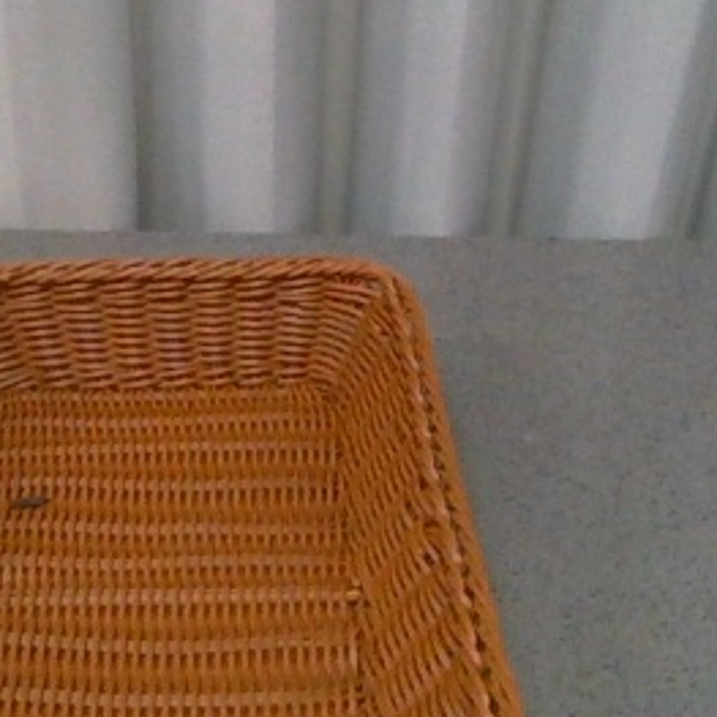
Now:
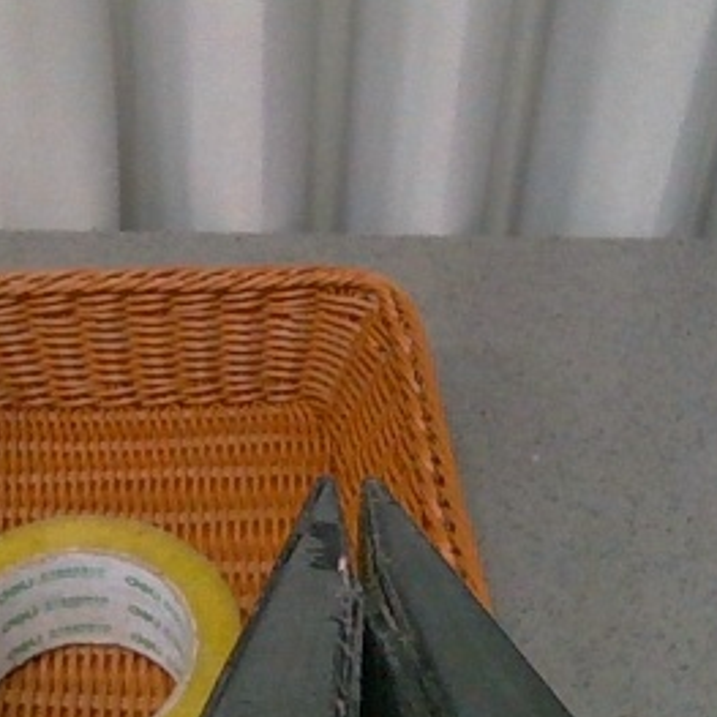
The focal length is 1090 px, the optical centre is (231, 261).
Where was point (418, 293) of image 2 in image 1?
[420, 287]
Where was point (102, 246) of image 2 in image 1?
[120, 244]
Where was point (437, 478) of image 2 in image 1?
[434, 444]
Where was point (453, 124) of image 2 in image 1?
[455, 128]
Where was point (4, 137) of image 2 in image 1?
[29, 140]
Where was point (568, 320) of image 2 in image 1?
[563, 313]
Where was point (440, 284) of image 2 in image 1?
[441, 280]
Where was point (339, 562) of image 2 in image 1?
on the gripper
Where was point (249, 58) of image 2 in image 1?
[261, 65]
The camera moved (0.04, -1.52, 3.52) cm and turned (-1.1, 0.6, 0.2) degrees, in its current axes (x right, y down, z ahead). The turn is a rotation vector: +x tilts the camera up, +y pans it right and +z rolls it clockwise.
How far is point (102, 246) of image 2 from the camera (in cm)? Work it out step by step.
Match in image 1: (120, 244)
Lens distortion: small
With the camera's turn undone = (120, 244) rotated by (1.1, -0.6, -0.2) degrees = (108, 223)
Shift in y = 223 - 246 = -23 px
Pixels from centre = 223 - 261 = -38 px
Depth = (focal length · move down - pixels from centre · move ahead) / shift = (1090 · (-1.52) - (-38) · 3.52) / (-23) = (-1656.8 - (-133.76)) / (-23) = -1523.04 / (-23) = 66.2 cm
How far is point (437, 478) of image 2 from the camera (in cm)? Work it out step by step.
Match in image 1: (434, 444)
Lens distortion: small
With the camera's turn undone = (434, 444) rotated by (1.1, -0.6, -0.2) degrees = (422, 422)
Shift in y = 422 - 478 = -56 px
Pixels from centre = 422 - 261 = 161 px
Depth = (focal length · move down - pixels from centre · move ahead) / shift = (1090 · (-1.52) - 161 · 3.52) / (-56) = (-1656.8 - 566.72) / (-56) = -2223.52 / (-56) = 39.7 cm
